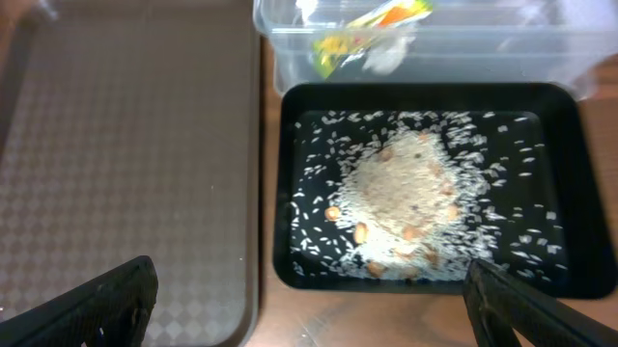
Operator: Camera distance of the spot at pixel [534, 273]? Use mm. A rough figure will do. Return JSON.
Robot: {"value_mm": 275}
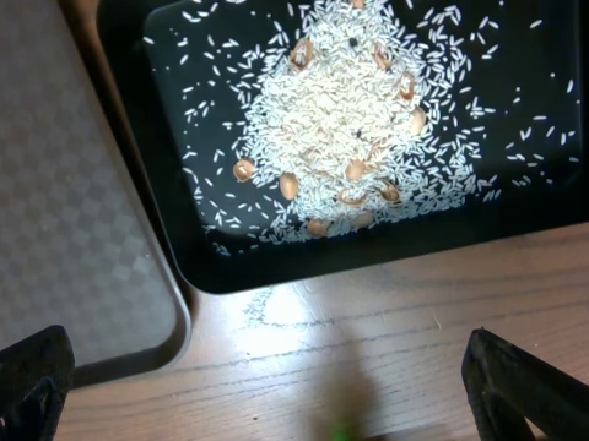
Operator: Camera distance of the spot at pixel [481, 53]? Use mm. A rough figure will do. Return JSON.
Robot: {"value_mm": 240}
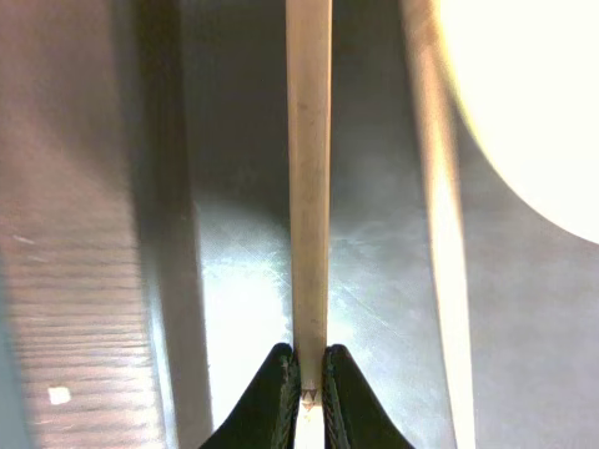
Operator: Camera distance of the spot at pixel [573, 119]? Use mm. A rough figure will do. Return JSON.
Robot: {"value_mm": 129}
